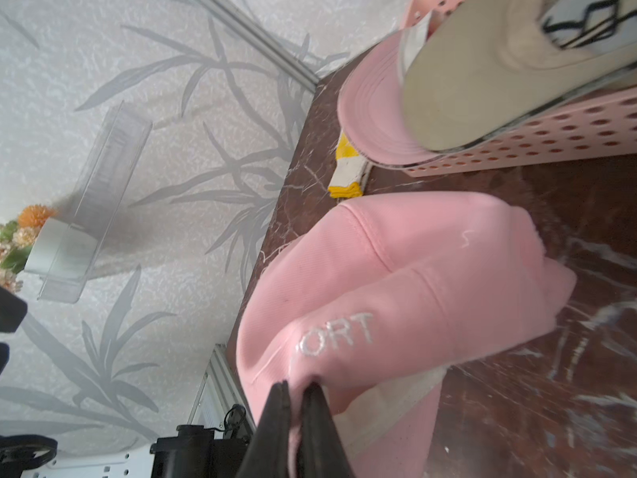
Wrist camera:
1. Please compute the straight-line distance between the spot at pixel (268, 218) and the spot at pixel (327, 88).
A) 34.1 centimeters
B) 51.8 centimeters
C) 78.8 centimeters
A
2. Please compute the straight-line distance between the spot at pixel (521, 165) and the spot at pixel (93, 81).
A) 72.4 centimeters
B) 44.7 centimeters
A
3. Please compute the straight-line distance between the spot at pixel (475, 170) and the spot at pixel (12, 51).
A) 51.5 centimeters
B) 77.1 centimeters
B
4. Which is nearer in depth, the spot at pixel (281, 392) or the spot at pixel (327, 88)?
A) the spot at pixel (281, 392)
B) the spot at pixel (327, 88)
A
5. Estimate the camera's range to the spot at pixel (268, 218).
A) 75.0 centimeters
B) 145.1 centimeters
A
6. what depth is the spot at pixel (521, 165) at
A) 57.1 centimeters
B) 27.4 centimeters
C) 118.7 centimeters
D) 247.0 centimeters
B
